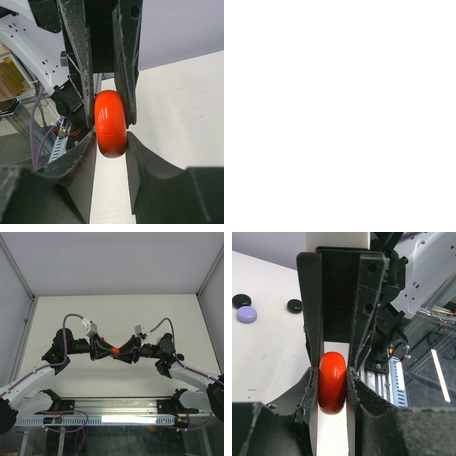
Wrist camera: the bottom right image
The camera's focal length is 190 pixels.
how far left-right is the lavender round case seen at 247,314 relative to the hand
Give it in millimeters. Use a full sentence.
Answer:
Seen from the wrist camera, the lavender round case seen at 247,314 is offset from the fingertips by 224 mm to the left.
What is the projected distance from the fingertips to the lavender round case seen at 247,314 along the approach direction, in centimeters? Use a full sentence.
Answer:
Looking down the gripper's axis, the fingertips are behind the lavender round case seen at 247,314 by 28.8 cm.
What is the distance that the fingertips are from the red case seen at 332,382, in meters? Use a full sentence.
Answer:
The gap from the gripper tips to the red case seen at 332,382 is around 0.022 m.
